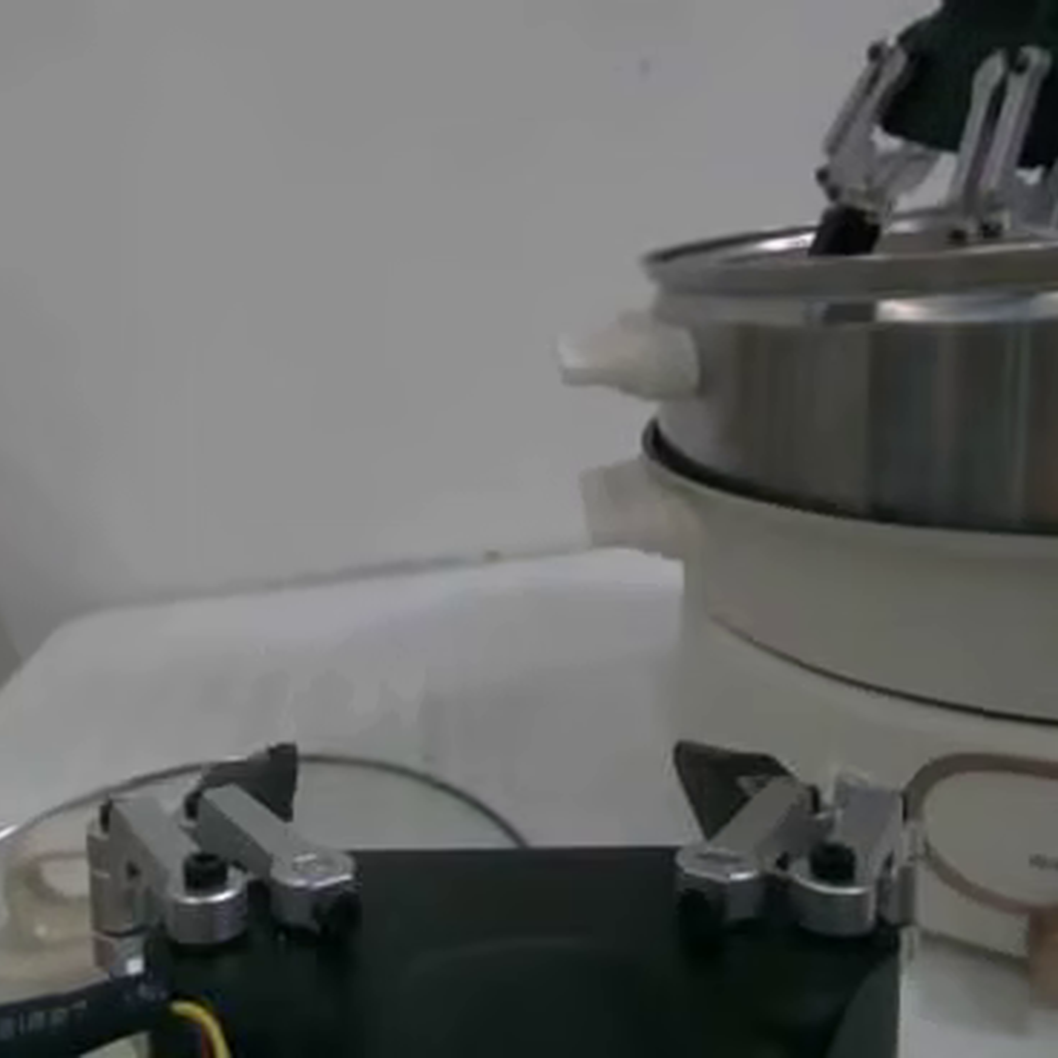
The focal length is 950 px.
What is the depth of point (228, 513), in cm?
69.2
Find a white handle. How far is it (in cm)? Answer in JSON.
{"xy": [639, 357], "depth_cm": 32.2}
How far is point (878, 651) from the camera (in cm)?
28.5
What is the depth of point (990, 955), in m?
0.295
